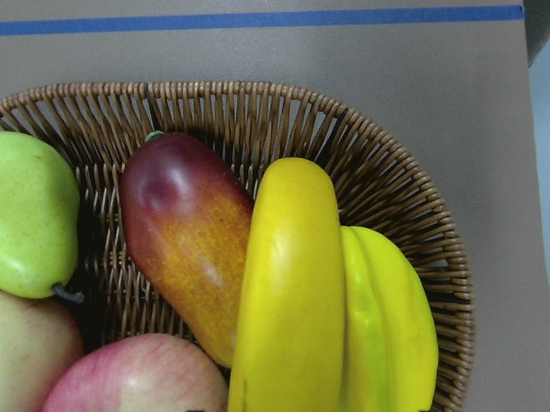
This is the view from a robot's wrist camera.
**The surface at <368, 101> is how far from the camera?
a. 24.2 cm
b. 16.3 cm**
a

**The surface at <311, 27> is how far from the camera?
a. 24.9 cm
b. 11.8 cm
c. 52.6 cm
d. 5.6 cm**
a

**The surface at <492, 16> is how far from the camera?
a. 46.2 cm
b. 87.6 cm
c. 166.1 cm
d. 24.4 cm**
d

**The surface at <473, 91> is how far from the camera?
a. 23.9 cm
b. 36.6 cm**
a

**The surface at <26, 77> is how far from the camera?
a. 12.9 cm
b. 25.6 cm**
b

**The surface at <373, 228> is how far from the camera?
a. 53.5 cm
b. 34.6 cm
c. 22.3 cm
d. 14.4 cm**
c

